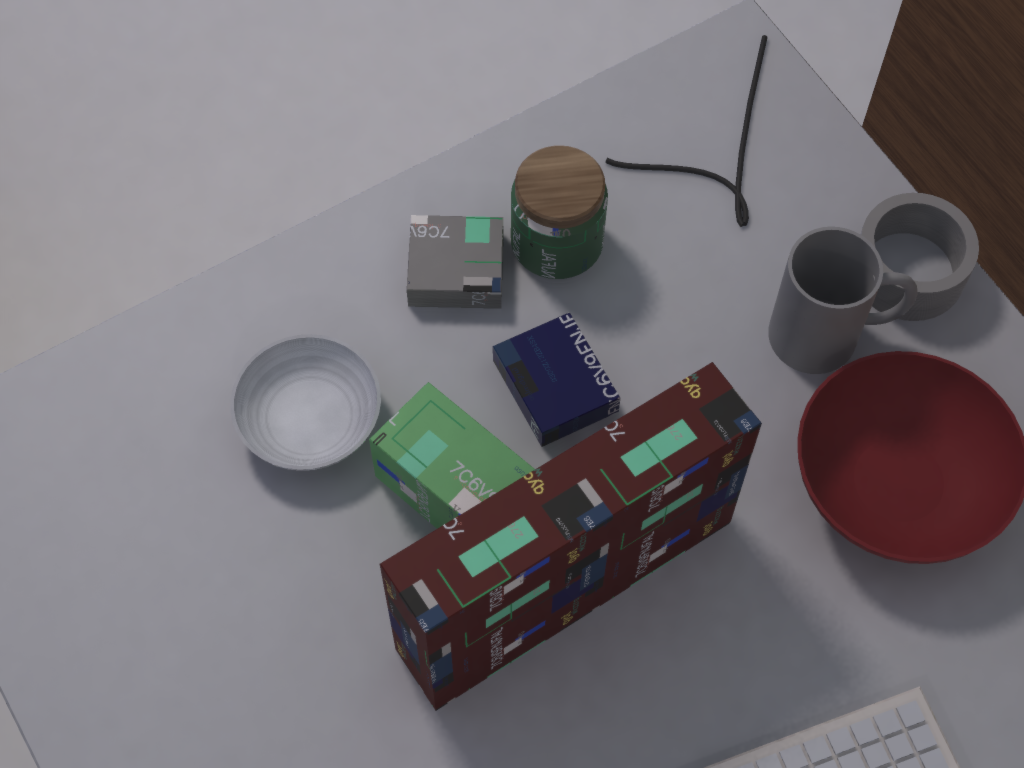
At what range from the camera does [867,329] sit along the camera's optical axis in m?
1.421

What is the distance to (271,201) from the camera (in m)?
2.440

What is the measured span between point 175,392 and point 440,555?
1.190ft

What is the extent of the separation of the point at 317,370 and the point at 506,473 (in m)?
0.206

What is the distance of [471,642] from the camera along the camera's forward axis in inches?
46.68

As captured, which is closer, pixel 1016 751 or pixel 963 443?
pixel 1016 751

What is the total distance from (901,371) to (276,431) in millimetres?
505

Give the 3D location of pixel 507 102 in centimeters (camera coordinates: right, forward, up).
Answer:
(-0.7, 252.0, 41.8)

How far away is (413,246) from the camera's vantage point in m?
1.422

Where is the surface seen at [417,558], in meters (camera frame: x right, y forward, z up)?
(-0.063, 1.130, -0.116)

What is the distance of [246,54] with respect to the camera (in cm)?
255.8

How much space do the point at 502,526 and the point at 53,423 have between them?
0.441 metres

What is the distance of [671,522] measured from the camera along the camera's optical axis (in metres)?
1.241

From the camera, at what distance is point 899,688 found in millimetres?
1282

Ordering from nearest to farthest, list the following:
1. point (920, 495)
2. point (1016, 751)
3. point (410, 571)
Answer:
1. point (410, 571)
2. point (1016, 751)
3. point (920, 495)

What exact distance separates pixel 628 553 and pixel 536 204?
30.2 cm

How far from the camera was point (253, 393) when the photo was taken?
137.5 centimetres

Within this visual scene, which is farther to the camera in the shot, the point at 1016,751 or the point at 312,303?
the point at 312,303

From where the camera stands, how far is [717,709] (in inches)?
50.18

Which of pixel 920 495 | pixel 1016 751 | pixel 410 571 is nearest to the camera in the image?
pixel 410 571

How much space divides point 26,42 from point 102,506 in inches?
56.10

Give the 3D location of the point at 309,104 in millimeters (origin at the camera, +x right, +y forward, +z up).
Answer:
(-300, 2517, 414)
